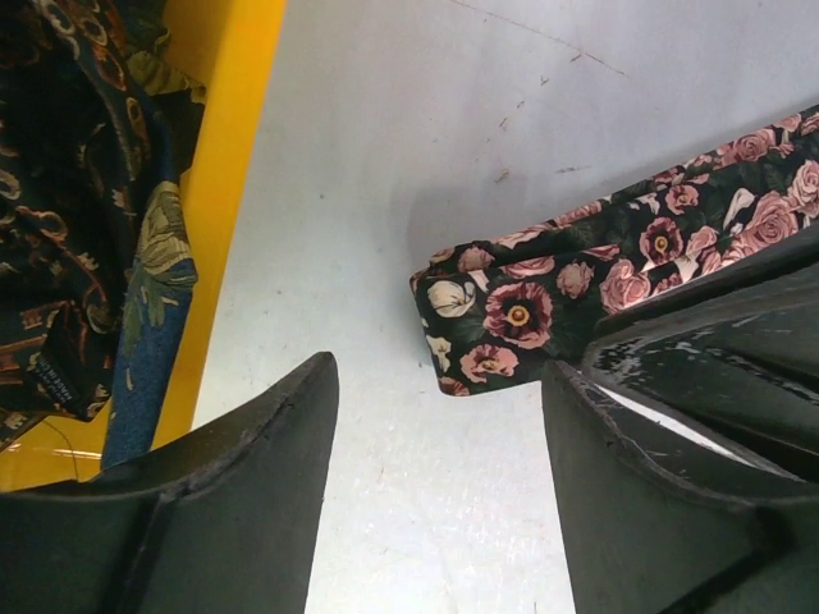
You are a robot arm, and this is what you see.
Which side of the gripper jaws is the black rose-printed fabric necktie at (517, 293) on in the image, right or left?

right

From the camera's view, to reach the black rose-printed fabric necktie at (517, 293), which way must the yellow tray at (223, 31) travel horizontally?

right

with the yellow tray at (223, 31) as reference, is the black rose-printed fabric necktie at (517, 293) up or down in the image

down

